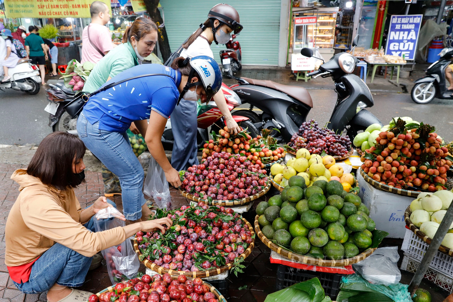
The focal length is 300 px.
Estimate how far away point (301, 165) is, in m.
3.033
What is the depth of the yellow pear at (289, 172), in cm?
299.8
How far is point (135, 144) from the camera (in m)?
3.881
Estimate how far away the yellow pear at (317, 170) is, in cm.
290.2
